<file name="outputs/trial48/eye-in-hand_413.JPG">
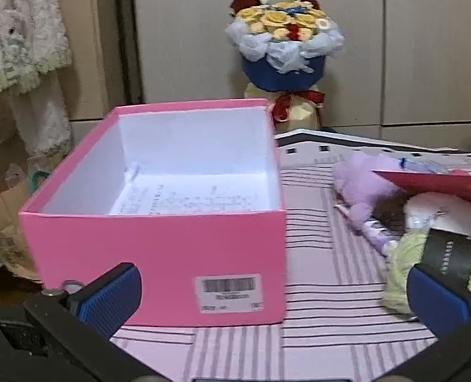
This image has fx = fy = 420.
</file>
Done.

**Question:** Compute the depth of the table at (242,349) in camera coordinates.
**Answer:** about 309 millimetres

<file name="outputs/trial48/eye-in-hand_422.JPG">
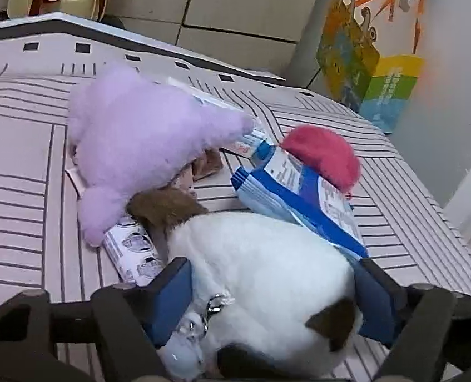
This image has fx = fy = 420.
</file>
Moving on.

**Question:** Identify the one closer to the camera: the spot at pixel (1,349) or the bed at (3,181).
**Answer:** the spot at pixel (1,349)

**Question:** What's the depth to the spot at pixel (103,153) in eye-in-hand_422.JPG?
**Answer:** about 211 millimetres

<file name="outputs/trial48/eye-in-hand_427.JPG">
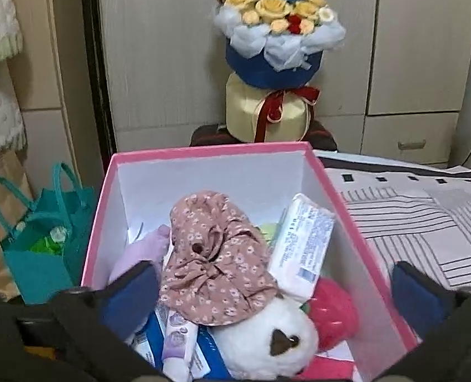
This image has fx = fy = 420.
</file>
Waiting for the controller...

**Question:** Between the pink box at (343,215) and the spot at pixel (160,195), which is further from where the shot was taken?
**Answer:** the spot at pixel (160,195)

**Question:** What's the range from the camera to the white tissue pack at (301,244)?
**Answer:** about 333 millimetres

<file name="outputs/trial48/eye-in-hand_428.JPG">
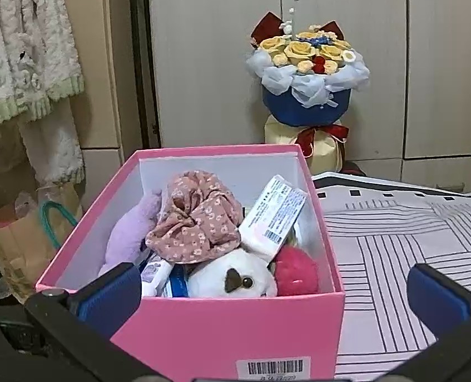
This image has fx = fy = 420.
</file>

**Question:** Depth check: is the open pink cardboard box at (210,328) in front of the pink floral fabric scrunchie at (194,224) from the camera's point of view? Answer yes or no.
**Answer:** yes

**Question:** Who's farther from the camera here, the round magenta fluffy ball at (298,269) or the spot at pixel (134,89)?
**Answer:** the spot at pixel (134,89)

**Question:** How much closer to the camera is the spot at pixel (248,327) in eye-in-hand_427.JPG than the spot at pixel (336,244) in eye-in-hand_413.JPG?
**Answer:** 148 millimetres

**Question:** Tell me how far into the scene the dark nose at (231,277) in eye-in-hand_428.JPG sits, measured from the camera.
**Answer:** about 326 millimetres

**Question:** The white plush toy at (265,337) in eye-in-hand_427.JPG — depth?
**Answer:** about 276 millimetres

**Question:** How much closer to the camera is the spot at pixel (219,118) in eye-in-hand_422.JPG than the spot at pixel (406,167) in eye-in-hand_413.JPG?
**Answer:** 208 millimetres

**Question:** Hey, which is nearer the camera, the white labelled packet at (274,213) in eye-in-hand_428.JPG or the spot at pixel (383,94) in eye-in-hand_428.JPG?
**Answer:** the white labelled packet at (274,213) in eye-in-hand_428.JPG

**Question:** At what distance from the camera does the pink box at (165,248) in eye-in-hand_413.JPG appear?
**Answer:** about 294 millimetres

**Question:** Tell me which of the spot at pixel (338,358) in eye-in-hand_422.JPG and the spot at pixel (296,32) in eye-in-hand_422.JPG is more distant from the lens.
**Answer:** the spot at pixel (296,32) in eye-in-hand_422.JPG

